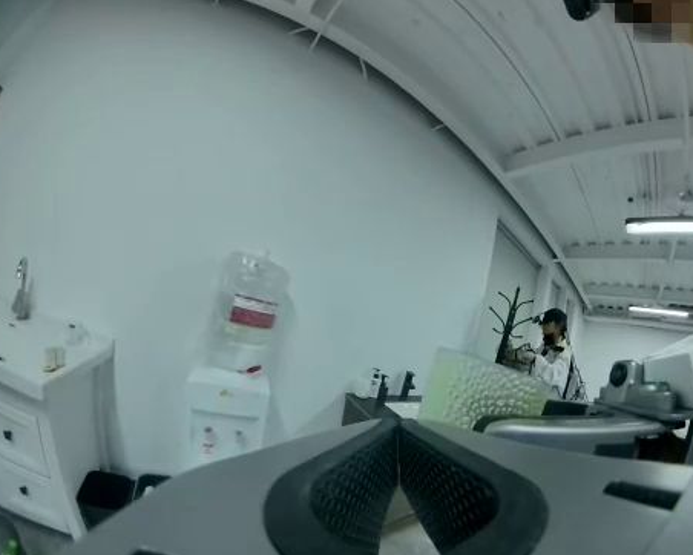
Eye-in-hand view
From where the picture was taken, pixel (451, 315) is about 1637 millimetres away.
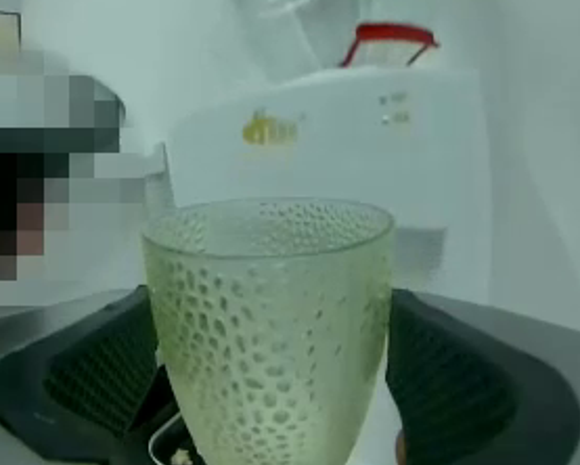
From where the picture was taken, pixel (246, 340) is about 73 millimetres away.
